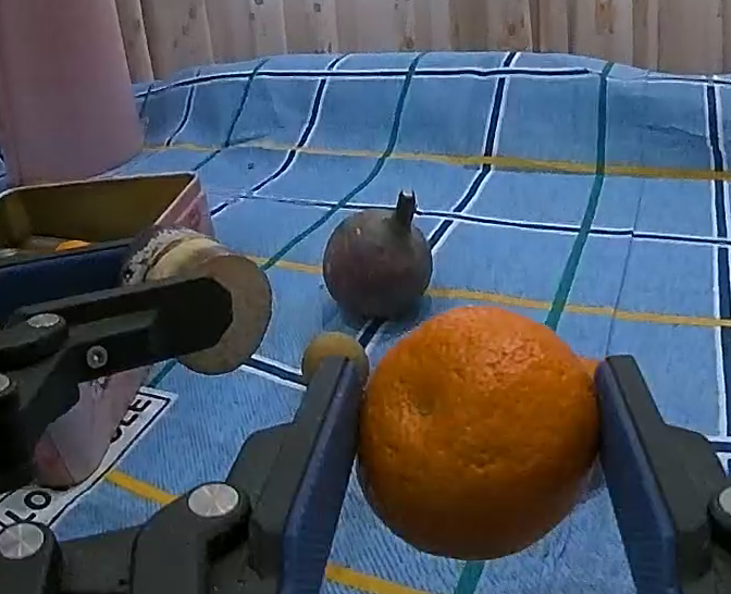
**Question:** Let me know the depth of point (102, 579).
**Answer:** 76 mm

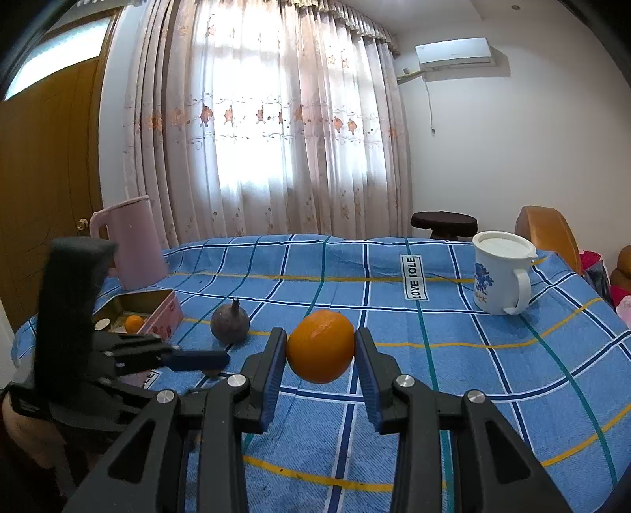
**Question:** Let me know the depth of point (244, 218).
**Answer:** 1308 mm

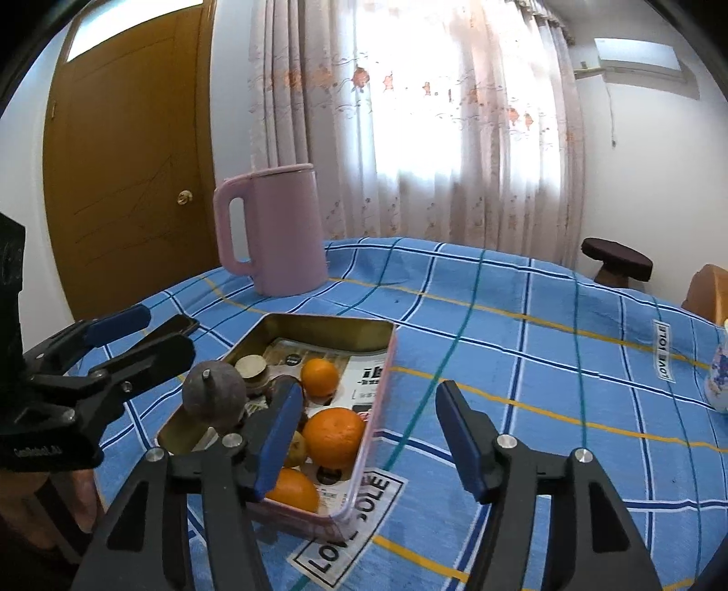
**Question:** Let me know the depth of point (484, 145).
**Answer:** 1140 mm

